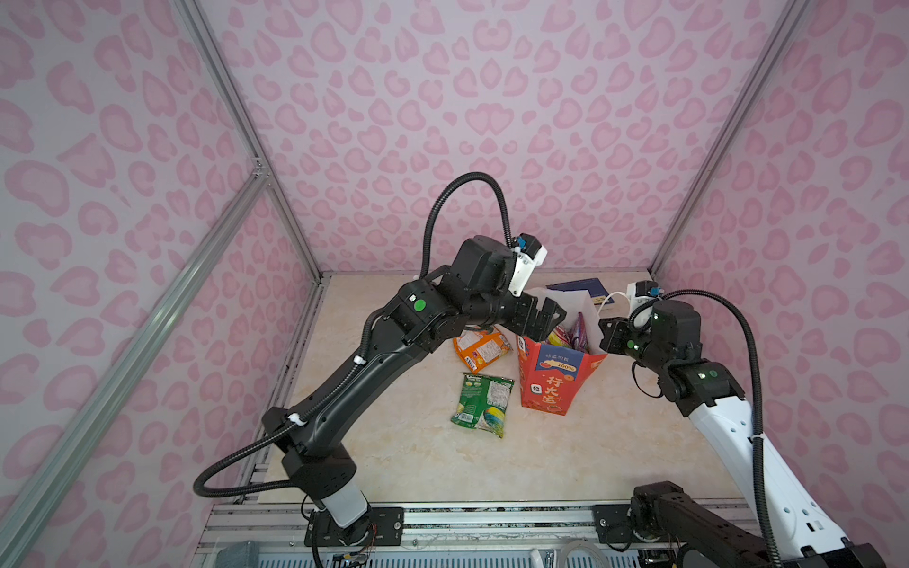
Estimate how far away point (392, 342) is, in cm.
42.0
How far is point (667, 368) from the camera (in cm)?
54.6
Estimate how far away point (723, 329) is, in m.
0.969
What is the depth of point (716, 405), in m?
0.483
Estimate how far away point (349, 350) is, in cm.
103.6
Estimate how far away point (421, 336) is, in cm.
41.4
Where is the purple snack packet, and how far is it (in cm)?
(578, 338), 84.3 cm
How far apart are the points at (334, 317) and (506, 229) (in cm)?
78.0
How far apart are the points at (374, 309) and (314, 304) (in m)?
0.211
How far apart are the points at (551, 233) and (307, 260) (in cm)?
81.5
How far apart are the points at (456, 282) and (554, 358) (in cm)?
38.4
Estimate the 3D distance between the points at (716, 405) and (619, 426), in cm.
44.8
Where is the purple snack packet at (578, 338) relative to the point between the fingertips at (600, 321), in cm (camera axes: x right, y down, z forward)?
-2.3, 4.6, 7.8
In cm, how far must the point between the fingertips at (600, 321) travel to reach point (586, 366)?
10.4
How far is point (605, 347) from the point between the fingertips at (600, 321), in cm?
11.1
